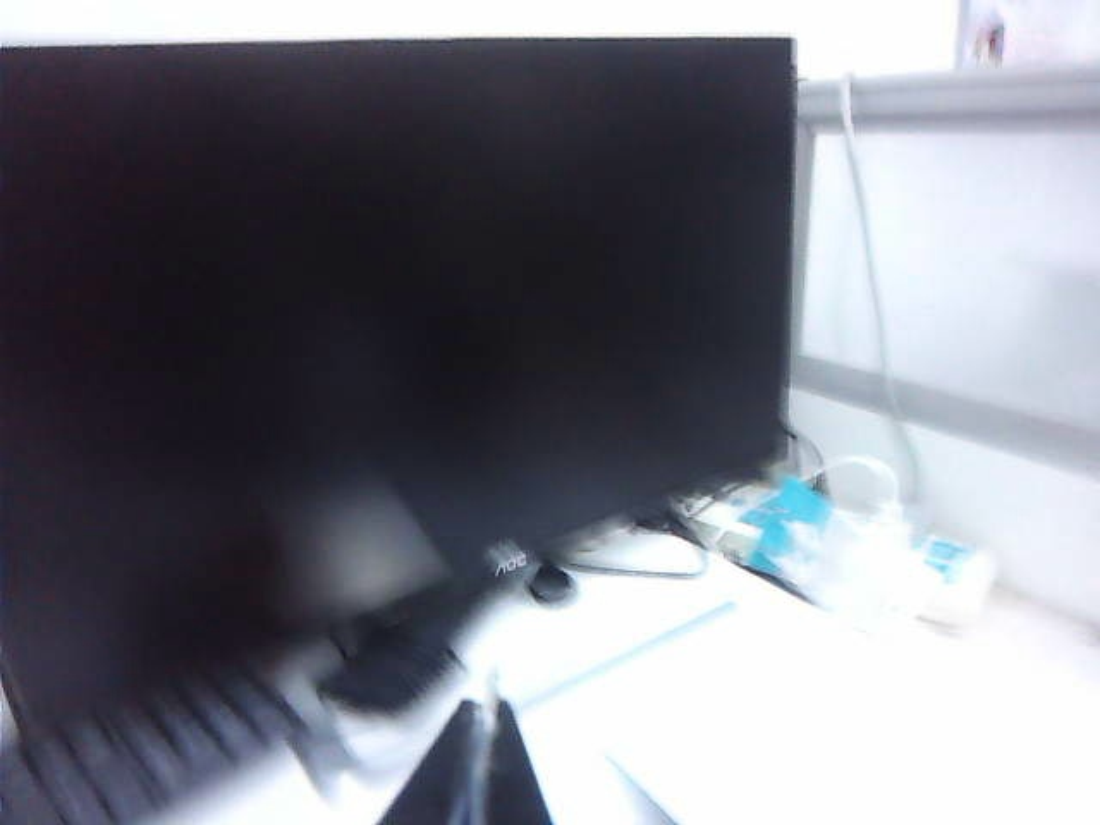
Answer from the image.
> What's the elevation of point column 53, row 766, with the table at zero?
2.2 cm
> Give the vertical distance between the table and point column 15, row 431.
23.8 cm
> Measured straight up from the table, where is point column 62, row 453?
22.4 cm
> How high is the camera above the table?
35.6 cm
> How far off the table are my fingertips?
28.7 cm
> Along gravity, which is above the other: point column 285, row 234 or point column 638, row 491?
Point column 285, row 234
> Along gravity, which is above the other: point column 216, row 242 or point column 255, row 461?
Point column 216, row 242
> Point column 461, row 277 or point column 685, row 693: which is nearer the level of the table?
Point column 685, row 693
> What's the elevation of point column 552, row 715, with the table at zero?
0.0 cm
